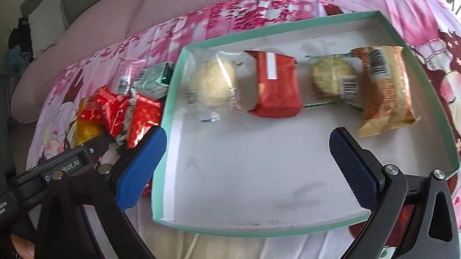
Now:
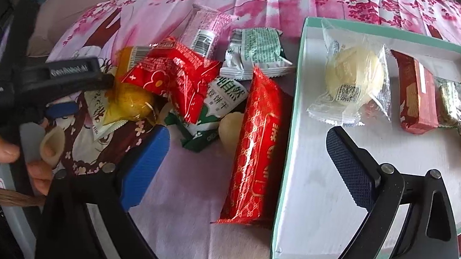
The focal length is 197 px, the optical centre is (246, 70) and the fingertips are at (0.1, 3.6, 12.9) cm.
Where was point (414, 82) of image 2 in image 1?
[258, 74]
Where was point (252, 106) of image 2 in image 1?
[134, 119]
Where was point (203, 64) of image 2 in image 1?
[117, 99]
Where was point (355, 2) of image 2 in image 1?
[244, 13]
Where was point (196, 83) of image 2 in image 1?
[116, 112]
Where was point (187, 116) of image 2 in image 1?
[112, 133]
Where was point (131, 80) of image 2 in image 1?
[83, 118]
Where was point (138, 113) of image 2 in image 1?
[90, 138]
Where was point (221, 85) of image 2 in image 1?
[131, 110]
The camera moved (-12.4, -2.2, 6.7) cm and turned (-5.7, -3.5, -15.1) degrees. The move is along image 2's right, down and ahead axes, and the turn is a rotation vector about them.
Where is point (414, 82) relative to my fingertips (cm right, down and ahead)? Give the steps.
Same point in image 1: (258, 74)
Lens distortion: too large to triangulate
Depth: about 12.7 cm
Right of the camera: about 14.9 cm
Down from the camera: about 1.1 cm
Offset = (right, down, depth) - fingertips = (14.9, 1.1, 12.7) - (0.1, 3.6, 12.9) = (14.8, -2.5, -0.2) cm
Between the fingers? no
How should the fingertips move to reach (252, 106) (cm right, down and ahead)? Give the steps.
Same point in image 1: (134, 119)
Lens distortion: too large to triangulate
Depth: about 13.3 cm
Right of the camera = (x - centre x) * depth / focal length = (252 - 246) * 13.3 / 197 = 0.4 cm
Down from the camera = (y - centre y) * depth / focal length = (106 - 70) * 13.3 / 197 = 2.4 cm
Offset = (right, down, depth) - fingertips = (0.4, 2.4, 13.3) - (0.1, 3.6, 12.9) = (0.3, -1.2, 0.4) cm
Between the fingers? maybe
